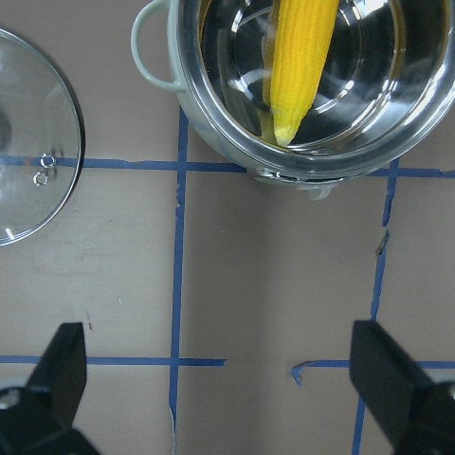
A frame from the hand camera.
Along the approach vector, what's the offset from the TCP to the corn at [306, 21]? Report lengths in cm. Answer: 25.5 centimeters.
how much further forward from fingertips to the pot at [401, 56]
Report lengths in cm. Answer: 28.2 centimeters.
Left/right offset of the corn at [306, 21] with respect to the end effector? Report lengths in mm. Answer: Right: 85 millimeters.
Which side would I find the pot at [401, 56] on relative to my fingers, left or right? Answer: Right.
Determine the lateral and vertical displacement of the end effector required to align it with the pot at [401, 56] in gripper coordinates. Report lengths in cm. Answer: Right: 17.9 centimeters / up: 13.9 centimeters.
